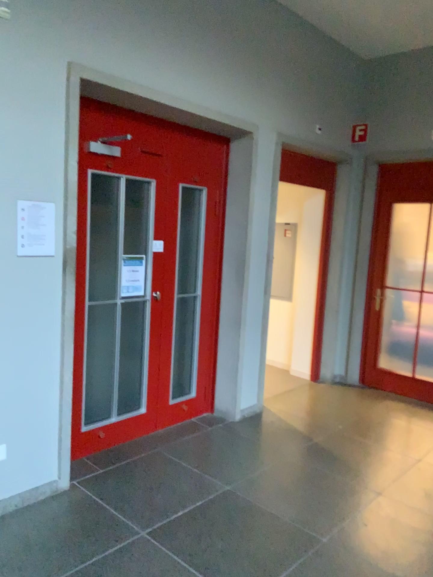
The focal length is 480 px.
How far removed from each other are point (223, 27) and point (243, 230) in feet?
4.99

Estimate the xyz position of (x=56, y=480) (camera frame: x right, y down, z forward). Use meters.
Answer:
(-0.94, 1.17, 2.83)

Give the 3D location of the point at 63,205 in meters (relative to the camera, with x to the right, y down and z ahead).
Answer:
(-0.86, -0.43, 2.69)

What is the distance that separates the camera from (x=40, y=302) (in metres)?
2.65

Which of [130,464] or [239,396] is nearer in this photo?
[130,464]

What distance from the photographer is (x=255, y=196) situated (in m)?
3.93

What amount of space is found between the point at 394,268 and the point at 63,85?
371 cm

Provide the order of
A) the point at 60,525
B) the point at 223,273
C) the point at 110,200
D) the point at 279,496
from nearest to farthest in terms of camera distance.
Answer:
the point at 60,525 → the point at 279,496 → the point at 110,200 → the point at 223,273

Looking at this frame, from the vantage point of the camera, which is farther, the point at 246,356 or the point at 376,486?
the point at 246,356

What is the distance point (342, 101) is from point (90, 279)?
10.5 ft

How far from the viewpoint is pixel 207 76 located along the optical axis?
339 cm

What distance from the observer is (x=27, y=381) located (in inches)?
104

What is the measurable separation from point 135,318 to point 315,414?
79.1 inches

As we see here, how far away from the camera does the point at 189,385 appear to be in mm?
4020

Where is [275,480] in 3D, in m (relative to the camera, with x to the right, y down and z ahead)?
(0.39, 1.31, 3.16)

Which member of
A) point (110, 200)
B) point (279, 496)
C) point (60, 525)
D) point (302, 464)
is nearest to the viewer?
point (60, 525)

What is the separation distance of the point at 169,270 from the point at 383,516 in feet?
7.06

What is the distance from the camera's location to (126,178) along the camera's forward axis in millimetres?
3254

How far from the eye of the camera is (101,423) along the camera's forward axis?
3.35 meters

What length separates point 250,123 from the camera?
3.79 metres

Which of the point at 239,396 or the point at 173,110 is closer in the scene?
the point at 173,110

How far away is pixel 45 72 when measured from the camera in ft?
8.28

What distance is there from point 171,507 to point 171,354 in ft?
4.21
